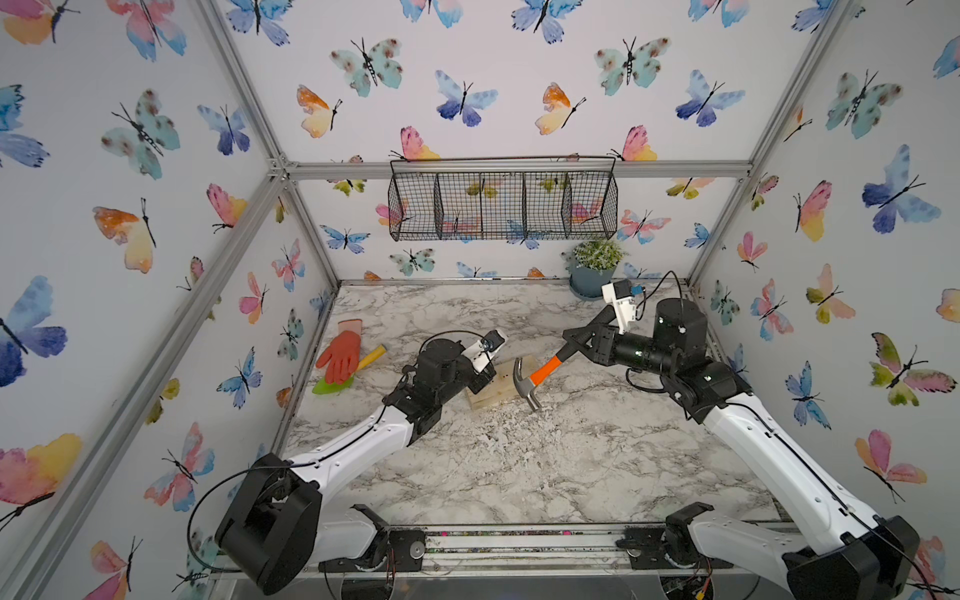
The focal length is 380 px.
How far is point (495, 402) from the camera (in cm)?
96.4
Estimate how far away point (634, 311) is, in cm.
63.9
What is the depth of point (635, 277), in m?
1.280
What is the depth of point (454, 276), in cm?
127.0
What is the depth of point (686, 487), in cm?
83.8
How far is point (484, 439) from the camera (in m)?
0.903
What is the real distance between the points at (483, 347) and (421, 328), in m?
0.411
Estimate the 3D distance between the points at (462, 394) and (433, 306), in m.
0.320
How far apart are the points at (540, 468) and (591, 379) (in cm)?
27.8
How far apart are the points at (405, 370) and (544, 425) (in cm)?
43.0
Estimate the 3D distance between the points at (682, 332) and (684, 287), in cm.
80.7
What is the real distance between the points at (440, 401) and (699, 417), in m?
0.404
